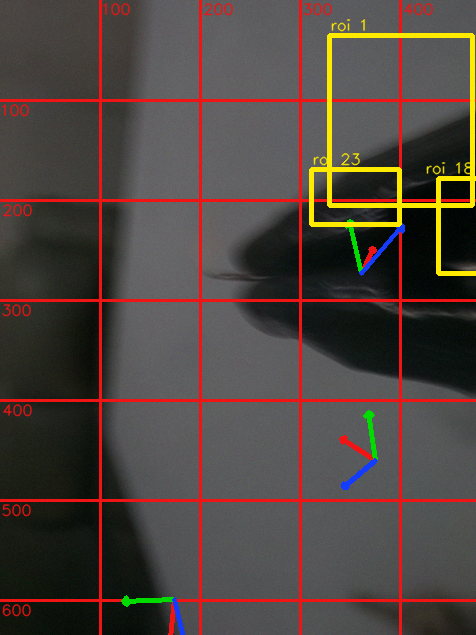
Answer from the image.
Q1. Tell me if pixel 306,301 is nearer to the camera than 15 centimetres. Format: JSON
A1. {"estimate": true}

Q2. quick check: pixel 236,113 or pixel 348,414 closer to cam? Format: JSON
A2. {"estimate": "pixel 348,414"}

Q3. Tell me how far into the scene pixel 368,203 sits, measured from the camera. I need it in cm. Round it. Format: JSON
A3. {"estimate_cm": 6}

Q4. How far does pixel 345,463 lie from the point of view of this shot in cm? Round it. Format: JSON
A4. {"estimate_cm": 20}

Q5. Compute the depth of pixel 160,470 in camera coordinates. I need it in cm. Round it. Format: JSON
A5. {"estimate_cm": 46}

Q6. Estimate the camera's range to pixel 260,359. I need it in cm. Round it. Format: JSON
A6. {"estimate_cm": 27}

